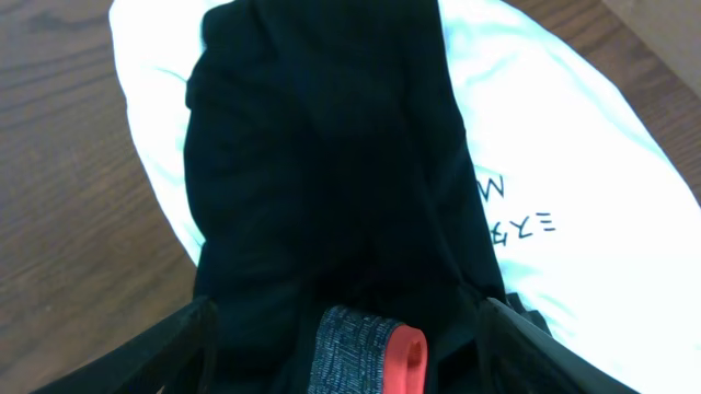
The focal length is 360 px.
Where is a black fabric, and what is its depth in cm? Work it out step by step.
Location: (334, 197)
Opposite edges: (189, 197), (478, 195)
Span in pixels = √((478 − 189)² + (197 − 195)²) = 289 px
True span ≈ 16.6 cm
Distance = focal length × true span ÷ span in pixels = 360 × 16.6 ÷ 289 = 20.7 cm
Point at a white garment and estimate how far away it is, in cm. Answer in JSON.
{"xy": [593, 209], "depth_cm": 20.8}
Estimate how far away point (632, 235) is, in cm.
20.2
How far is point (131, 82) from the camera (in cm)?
23.0
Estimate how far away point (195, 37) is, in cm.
22.9
